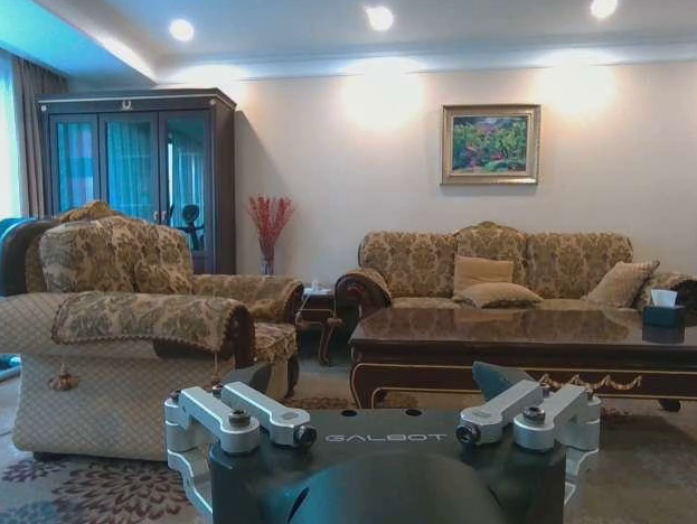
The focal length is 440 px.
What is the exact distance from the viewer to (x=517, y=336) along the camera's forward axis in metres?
1.71

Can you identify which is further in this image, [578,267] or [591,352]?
[578,267]

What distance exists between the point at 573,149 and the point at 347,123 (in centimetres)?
190.5

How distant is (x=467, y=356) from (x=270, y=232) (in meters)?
2.50

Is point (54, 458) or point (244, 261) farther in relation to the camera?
point (244, 261)

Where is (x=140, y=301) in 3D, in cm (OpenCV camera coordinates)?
(-73.1, 14.0, 154.7)

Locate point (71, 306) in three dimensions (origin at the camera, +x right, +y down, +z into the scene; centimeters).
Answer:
(-98.0, 15.6, 155.0)

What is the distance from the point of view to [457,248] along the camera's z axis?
3.55 meters

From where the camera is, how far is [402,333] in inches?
70.22

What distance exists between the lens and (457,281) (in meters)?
3.38

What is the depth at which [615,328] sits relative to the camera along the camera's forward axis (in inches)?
73.27

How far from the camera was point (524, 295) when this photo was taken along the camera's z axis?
2848 mm

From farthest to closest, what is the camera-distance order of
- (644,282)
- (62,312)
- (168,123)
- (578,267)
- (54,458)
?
(168,123) > (578,267) > (644,282) > (54,458) > (62,312)

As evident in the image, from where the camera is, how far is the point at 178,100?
3.56 m

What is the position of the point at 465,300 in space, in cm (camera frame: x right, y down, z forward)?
(81.9, 27.0, 308.2)

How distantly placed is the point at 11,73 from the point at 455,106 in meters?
3.66

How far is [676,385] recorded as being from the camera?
1593 mm

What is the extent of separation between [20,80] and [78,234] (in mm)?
2918

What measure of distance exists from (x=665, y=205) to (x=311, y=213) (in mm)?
2929

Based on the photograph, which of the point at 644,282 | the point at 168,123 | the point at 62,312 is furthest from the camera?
the point at 168,123

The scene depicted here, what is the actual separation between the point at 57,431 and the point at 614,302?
3197 millimetres

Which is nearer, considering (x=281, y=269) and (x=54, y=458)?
(x=54, y=458)

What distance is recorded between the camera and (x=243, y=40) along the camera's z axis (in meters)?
3.72
